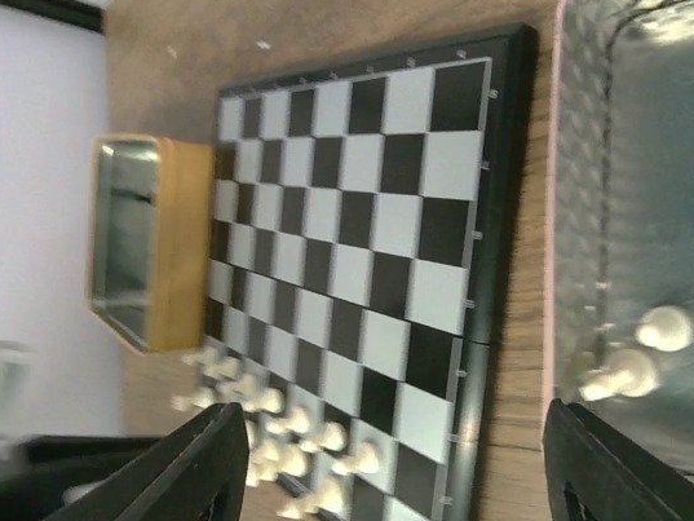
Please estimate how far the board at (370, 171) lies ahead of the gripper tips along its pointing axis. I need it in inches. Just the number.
7.9

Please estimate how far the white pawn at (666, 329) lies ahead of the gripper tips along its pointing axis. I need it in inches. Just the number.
3.2

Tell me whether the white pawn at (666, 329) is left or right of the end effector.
right

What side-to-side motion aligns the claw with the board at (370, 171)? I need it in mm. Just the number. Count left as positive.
13

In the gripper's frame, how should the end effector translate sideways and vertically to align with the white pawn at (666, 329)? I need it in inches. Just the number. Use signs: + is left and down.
[-3.9, 1.2]

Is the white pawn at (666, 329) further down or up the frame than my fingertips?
up

